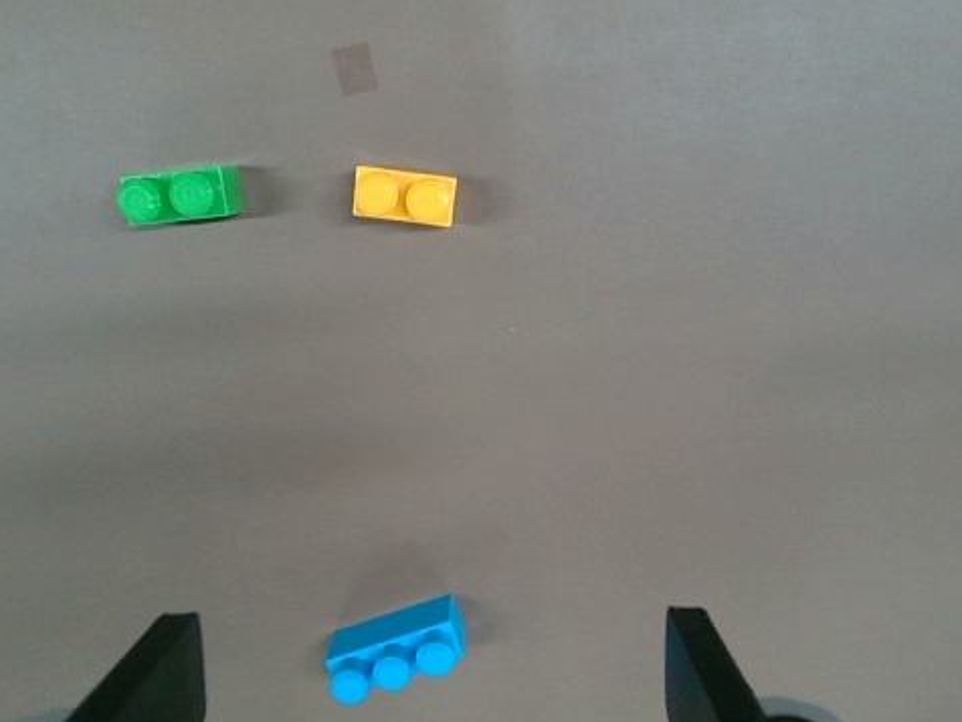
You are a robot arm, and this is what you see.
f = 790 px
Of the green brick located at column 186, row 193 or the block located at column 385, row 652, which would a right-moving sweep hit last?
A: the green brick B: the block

B

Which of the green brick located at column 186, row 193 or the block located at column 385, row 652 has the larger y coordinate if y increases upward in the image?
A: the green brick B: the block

A

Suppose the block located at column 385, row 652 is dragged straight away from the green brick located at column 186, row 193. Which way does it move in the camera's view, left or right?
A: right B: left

A

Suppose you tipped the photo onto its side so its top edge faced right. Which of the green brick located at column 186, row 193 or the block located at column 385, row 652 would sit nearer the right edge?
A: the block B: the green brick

B

